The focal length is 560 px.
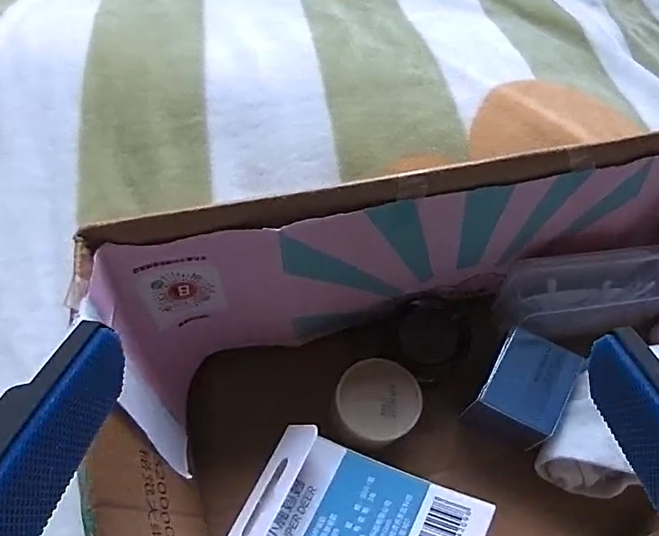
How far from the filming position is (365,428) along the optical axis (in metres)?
0.204

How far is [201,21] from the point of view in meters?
0.321

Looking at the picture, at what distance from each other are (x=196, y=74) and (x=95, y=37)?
7.2 cm

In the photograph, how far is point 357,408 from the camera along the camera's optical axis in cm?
20.8

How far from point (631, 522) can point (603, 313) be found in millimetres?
102

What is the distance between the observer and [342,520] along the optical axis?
187 millimetres

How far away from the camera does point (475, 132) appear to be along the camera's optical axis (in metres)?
0.294

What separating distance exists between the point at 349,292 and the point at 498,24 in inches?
9.97

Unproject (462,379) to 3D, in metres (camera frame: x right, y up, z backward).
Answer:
(0.058, -0.051, -0.239)

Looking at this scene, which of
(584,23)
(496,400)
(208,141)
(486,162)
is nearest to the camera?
(486,162)

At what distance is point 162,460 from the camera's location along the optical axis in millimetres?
177

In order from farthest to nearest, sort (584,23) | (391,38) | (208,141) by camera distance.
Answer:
(584,23) → (391,38) → (208,141)

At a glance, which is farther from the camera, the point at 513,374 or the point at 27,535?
the point at 513,374

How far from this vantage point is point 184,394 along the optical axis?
0.220 meters

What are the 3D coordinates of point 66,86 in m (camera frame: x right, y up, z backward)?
(-0.148, 0.095, -0.270)

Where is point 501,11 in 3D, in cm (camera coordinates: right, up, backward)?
(12.8, 18.7, -36.5)

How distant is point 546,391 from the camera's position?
0.204 m

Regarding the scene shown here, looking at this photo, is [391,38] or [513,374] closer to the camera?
[513,374]

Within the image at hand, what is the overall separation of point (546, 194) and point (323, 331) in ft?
0.353

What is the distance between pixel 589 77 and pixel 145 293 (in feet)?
1.035

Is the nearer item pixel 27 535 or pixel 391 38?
pixel 27 535

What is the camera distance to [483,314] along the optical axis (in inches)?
9.86

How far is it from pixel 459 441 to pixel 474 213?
0.102 m
